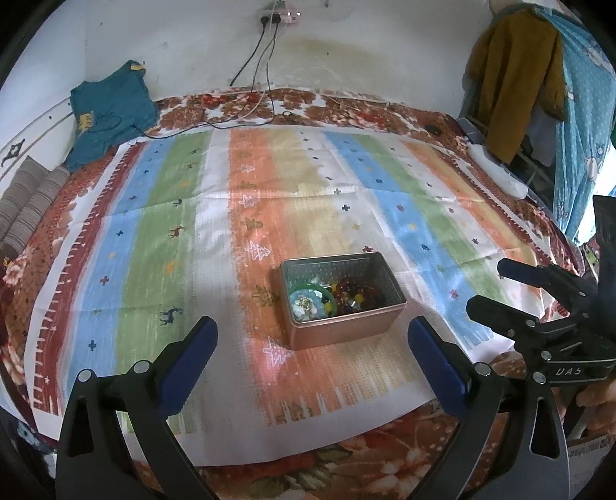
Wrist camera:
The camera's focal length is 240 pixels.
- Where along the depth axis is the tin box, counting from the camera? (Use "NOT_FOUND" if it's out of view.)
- Around 0.335 m.
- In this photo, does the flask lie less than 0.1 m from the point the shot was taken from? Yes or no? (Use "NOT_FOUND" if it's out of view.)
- NOT_FOUND
